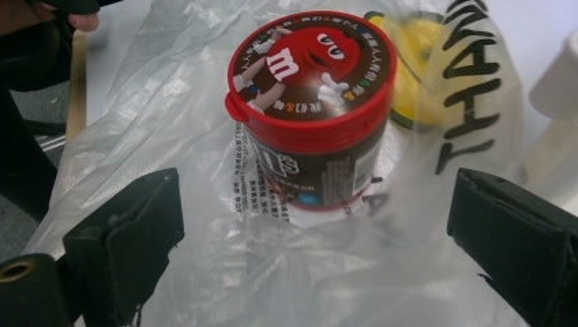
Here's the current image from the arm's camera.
What's the distance to the tub located at column 312, row 108 from the camera position?
[A] 63 mm [B] 41 mm [C] 153 mm [D] 98 mm
=> D
Camera-to-point at column 210, row 117 range?
[A] 80 mm [B] 160 mm
=> B
The point at column 33, row 45 to the point at column 297, row 252, how far?
[A] 293 mm [B] 420 mm
=> A
Would the point at column 33, row 45 be more than 550 mm from the camera in this shot?
[A] No [B] Yes
=> A
delta depth the point at column 156, row 100 vs the point at column 394, row 296?
[A] 75 mm [B] 37 mm
=> B
